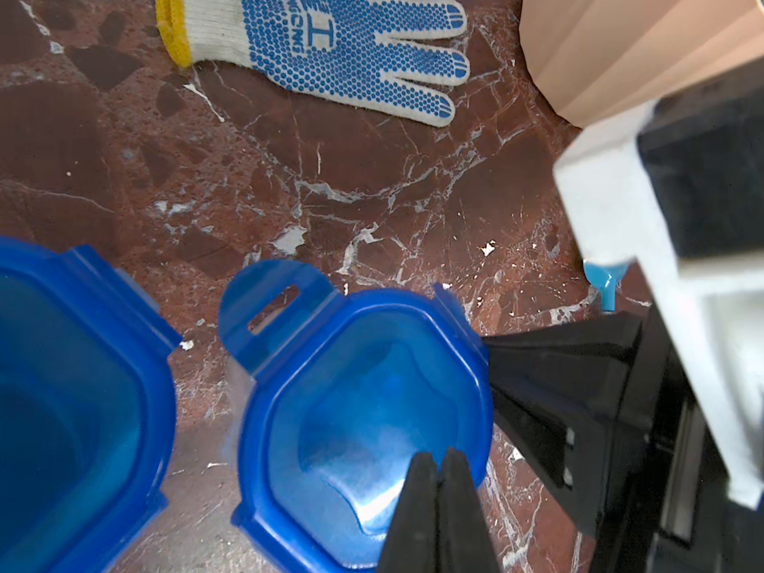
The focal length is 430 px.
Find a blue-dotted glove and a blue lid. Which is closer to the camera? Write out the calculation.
Blue-dotted glove: at (299, 11), depth ≈ 27.7 cm
Blue lid: at (366, 367), depth ≈ 13.6 cm
Compare the depths: 13.6 < 27.7
Closer to the camera: blue lid
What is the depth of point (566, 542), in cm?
35.4
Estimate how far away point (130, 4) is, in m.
0.24
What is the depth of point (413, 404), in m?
0.14
